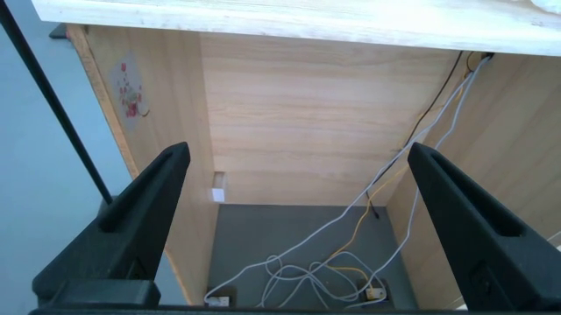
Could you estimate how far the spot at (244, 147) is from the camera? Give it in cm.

The camera is 101.2 cm from the spot at (244, 147).

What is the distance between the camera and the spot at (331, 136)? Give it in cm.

100.4 cm from the camera.

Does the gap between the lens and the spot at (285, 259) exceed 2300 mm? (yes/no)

no

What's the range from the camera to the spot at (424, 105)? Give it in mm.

Roughly 927 mm.

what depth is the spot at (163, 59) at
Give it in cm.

45.7 cm from the camera.

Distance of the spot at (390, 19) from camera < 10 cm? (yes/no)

no

